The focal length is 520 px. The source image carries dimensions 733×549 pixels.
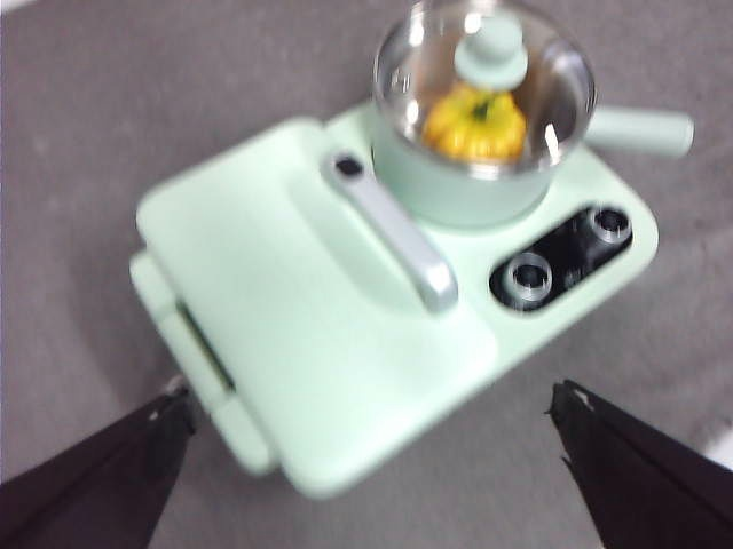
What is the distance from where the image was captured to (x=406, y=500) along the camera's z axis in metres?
0.394

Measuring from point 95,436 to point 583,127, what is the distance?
344 mm

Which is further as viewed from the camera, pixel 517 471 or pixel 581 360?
pixel 581 360

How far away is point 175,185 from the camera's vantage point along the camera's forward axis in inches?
15.35

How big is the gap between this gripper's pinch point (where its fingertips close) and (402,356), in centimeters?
22.3

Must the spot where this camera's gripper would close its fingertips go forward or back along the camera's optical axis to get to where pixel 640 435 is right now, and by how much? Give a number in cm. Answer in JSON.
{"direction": "back", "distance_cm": 3.1}

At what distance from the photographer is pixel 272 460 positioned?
0.327 metres

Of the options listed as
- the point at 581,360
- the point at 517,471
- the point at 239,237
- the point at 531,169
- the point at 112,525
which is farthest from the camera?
the point at 581,360

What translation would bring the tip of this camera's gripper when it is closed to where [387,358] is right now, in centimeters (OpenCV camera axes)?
(0.7, 2.6, 22.1)

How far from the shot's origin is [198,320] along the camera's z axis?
1.175 feet

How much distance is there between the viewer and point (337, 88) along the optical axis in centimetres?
54.3

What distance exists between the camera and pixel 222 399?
13.48 inches

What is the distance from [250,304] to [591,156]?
316 millimetres

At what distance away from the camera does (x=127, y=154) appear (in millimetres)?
501

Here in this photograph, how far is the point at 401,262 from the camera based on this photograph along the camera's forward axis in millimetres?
354

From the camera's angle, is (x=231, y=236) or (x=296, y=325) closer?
(x=296, y=325)

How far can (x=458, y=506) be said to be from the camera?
1.291 ft

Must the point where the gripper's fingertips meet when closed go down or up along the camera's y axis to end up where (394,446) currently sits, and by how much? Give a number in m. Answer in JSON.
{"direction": "down", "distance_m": 0.078}

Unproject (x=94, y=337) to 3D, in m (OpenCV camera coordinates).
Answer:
(-0.233, 0.052, 0.434)

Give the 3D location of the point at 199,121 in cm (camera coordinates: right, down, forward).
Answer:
(-17.4, -15.3, 51.9)

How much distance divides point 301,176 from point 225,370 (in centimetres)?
15.3

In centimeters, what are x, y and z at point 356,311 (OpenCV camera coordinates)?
(-1.3, 2.5, 35.5)

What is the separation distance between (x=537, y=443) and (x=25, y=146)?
53.7 centimetres

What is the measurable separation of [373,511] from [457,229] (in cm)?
22.6

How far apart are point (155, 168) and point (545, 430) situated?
0.420 metres

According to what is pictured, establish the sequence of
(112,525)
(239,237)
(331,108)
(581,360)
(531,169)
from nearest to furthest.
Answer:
(112,525), (531,169), (239,237), (581,360), (331,108)

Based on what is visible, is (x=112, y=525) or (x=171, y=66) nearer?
(x=112, y=525)
